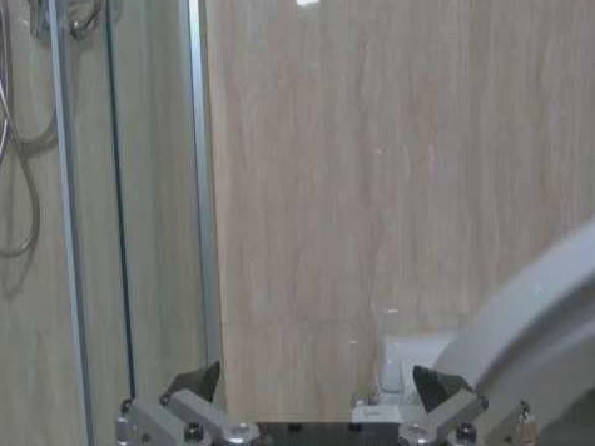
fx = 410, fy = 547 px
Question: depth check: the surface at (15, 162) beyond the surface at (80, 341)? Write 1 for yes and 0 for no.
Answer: 1

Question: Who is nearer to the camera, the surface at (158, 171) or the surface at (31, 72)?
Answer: The surface at (158, 171).

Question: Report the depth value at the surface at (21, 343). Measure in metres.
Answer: 1.000m.

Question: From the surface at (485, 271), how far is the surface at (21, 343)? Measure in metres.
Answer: 1.136m.

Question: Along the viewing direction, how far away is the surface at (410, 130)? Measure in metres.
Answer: 0.951m.

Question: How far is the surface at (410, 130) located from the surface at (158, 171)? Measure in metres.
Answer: 0.562m.

